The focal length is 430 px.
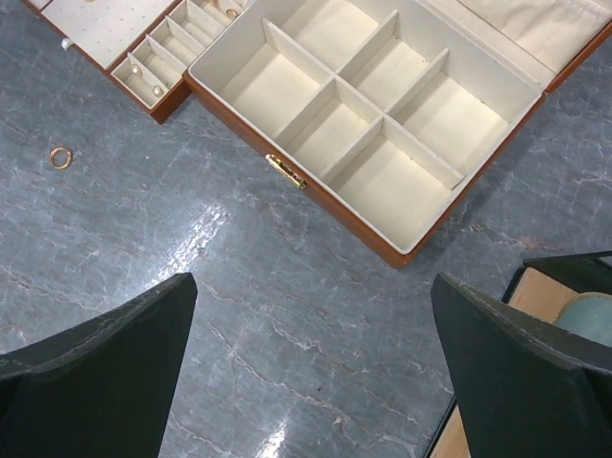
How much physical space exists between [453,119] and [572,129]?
10.7 centimetres

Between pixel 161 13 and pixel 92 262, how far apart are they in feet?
0.77

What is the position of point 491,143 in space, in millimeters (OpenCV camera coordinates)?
(164, -75, 367)

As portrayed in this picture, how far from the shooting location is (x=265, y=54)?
393 millimetres

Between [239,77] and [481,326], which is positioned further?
[239,77]

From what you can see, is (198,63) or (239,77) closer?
(198,63)

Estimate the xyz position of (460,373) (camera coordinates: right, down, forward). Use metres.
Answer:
(0.045, 0.042, 0.122)

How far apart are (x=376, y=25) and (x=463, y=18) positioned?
8.9cm

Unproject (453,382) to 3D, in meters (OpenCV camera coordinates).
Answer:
(0.045, 0.047, 0.129)

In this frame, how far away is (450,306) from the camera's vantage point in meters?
0.13

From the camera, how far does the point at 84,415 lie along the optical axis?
0.268ft

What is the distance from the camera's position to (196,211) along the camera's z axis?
0.38m

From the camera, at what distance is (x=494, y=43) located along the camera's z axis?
12.74 inches

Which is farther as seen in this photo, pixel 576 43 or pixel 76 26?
pixel 76 26

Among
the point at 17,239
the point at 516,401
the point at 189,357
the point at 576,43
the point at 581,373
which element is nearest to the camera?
the point at 581,373

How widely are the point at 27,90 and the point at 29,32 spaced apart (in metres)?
0.06

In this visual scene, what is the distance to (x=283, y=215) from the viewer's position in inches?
14.78

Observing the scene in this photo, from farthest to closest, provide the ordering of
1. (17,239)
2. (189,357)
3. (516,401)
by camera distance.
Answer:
(17,239) → (189,357) → (516,401)

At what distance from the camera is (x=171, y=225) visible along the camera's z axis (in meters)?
0.38

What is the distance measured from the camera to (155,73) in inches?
15.52

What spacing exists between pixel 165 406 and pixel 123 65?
35.0 centimetres

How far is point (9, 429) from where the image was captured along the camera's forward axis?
62 mm

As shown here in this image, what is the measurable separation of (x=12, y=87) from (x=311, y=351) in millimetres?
376
